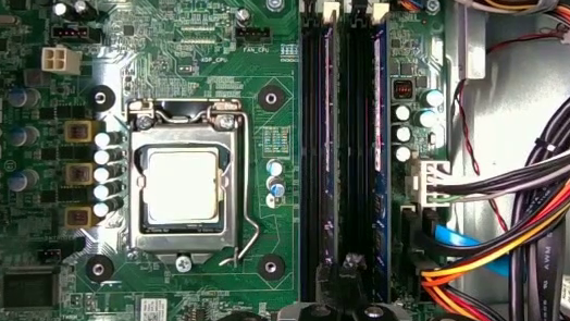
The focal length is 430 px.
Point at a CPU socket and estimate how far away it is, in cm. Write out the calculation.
Pixel: (184, 147)
Endpoints: (184, 101), (184, 254)
Size in pixels = 254 - 101 = 153 px
True size: about 6.6 cm
Depth = focal length * true size / size in pixels = 430 * 6.6 / 153 = 18.5 cm
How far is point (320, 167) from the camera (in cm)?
19.2
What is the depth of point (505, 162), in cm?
21.7
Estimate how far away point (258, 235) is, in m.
0.190
